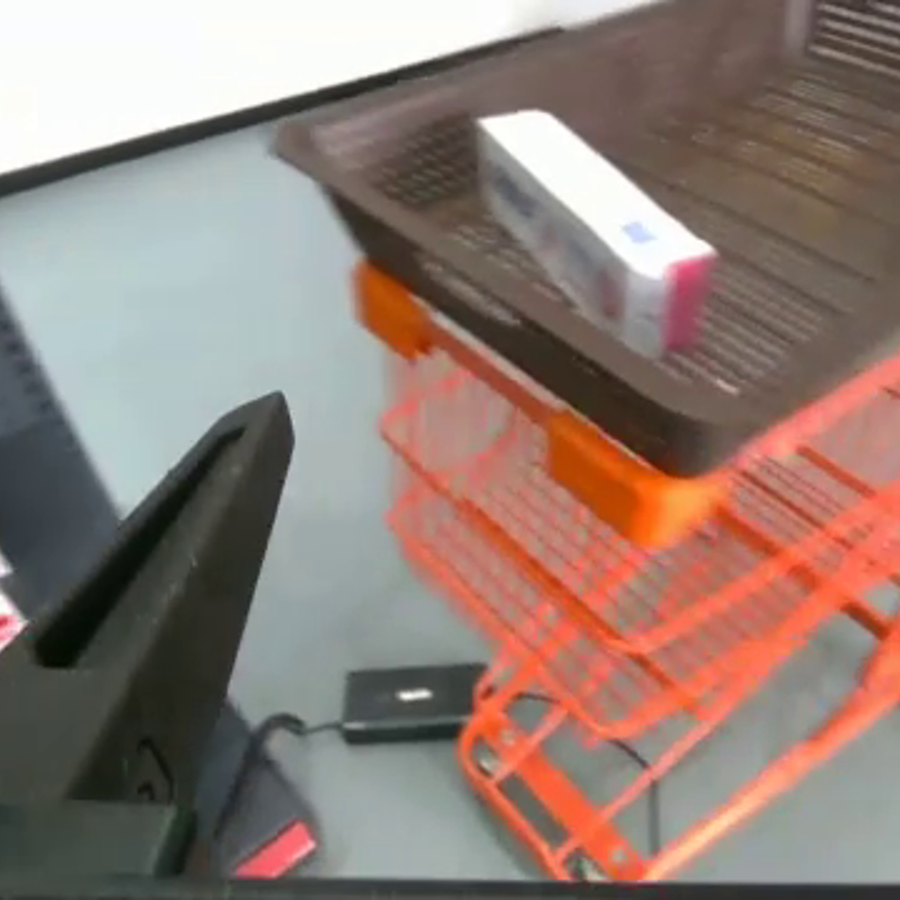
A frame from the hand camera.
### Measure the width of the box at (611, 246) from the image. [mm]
About 72 millimeters, judging by the image.

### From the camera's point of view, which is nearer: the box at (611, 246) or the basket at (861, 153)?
The box sits closer.

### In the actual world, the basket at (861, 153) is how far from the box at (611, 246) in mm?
Estimated: 246 millimeters.

